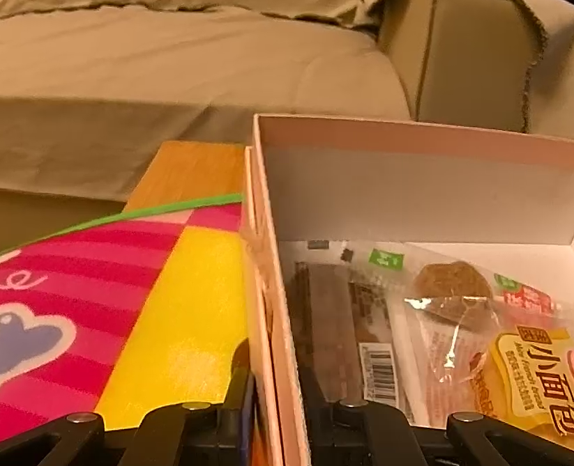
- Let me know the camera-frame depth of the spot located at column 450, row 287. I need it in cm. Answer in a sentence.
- The picture puts the spot located at column 450, row 287 at a depth of 22.0 centimeters.
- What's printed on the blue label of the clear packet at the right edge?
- The label is yellow, not blue.
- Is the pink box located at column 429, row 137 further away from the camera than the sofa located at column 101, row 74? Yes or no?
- No
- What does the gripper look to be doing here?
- Packing or unpacking wrapped food packets
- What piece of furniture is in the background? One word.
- Sofa
